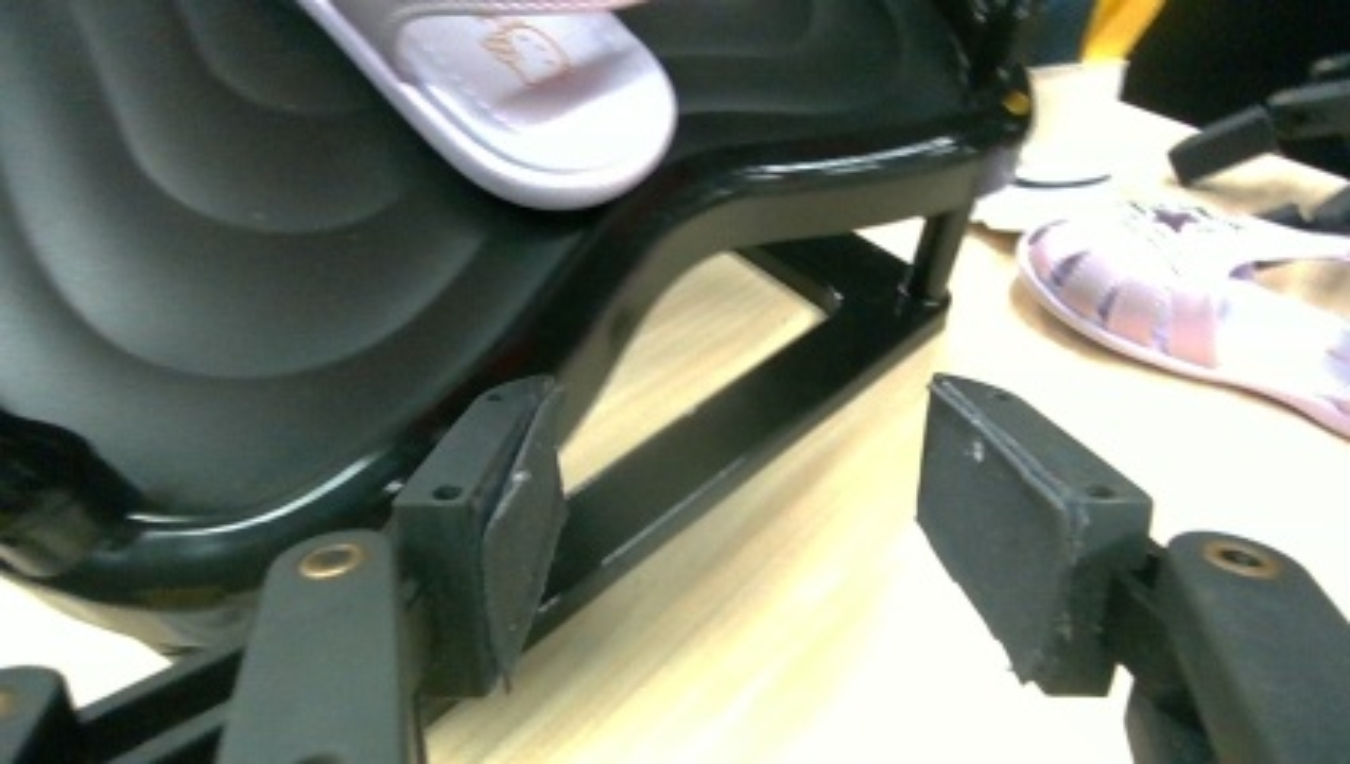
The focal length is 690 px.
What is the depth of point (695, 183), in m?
0.154
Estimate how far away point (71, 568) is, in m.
0.099
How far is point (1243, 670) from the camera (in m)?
0.053
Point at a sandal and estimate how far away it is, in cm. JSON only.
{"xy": [1141, 272], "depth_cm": 25.1}
